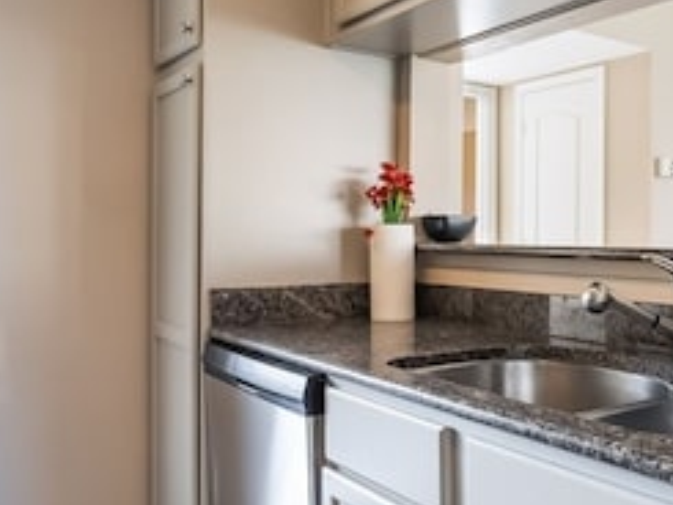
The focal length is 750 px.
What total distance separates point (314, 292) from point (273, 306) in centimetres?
14

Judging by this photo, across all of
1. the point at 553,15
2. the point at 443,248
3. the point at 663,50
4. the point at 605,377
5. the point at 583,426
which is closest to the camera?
the point at 583,426

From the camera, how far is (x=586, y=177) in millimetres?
3913

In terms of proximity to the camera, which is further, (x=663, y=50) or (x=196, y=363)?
(x=663, y=50)

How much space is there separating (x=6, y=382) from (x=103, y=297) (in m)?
0.36

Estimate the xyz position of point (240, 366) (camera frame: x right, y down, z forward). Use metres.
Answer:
(-0.23, 0.28, 1.95)

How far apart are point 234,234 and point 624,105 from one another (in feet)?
7.90

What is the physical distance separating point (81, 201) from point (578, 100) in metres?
2.63

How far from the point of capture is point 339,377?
1.58m

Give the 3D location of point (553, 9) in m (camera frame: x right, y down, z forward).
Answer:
(0.58, -0.65, 1.91)

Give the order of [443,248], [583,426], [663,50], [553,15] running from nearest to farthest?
1. [583,426]
2. [553,15]
3. [443,248]
4. [663,50]

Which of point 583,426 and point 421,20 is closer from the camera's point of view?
point 583,426

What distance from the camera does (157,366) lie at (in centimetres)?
254

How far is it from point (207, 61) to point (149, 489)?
1396 millimetres

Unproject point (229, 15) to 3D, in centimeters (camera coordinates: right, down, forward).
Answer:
(-29, -69, 219)

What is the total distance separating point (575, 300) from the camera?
188 cm

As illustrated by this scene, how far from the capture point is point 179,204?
2321mm

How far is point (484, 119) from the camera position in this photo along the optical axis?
4.25 metres

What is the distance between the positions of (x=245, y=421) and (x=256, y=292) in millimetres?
444

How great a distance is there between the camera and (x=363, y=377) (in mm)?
1467

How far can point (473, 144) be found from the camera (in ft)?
13.9

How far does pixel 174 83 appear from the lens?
2357 millimetres
